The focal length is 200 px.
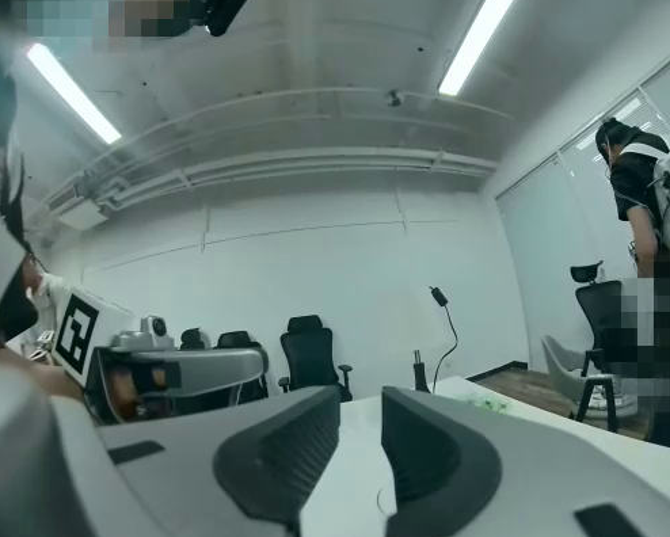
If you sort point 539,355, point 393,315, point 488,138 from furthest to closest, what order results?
1. point 488,138
2. point 539,355
3. point 393,315

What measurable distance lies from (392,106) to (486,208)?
2059 mm

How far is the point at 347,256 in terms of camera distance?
234.9 centimetres

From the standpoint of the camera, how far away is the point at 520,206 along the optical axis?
192.5 cm

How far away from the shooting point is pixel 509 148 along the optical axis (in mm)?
1913

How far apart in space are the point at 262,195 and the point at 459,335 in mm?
3013

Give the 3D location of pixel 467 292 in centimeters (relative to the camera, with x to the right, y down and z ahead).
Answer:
(165.0, 27.4, 222.3)

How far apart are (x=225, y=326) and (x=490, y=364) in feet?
10.662

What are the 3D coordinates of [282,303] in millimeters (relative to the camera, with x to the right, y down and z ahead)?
(-573, 369, 2205)

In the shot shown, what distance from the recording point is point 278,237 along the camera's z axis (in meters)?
2.411

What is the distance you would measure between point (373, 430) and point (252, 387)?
178.4 centimetres

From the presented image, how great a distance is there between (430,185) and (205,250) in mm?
3119

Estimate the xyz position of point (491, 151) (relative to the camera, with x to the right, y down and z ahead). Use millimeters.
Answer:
(2148, -1760, 2236)

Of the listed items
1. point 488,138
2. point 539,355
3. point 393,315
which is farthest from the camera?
point 488,138

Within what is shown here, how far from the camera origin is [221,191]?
2603 millimetres

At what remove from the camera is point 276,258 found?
2.340 meters

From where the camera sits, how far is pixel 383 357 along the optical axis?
2.049 m

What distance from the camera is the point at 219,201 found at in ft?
8.399

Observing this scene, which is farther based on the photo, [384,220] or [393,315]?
[384,220]

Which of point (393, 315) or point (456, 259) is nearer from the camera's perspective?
point (393, 315)

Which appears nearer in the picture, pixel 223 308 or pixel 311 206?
pixel 223 308

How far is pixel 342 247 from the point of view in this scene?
7.812 ft

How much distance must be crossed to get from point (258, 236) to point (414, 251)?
1877mm
